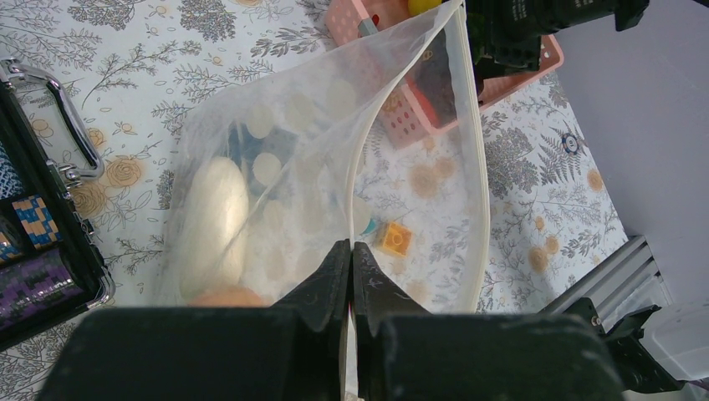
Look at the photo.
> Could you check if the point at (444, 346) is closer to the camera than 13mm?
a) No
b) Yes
a
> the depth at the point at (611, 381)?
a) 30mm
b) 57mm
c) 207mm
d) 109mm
a
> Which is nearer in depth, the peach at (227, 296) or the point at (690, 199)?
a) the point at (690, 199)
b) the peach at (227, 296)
b
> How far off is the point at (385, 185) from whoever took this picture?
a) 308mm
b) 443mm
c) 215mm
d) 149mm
b
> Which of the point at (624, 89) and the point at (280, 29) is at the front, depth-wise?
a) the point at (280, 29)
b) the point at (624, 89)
a
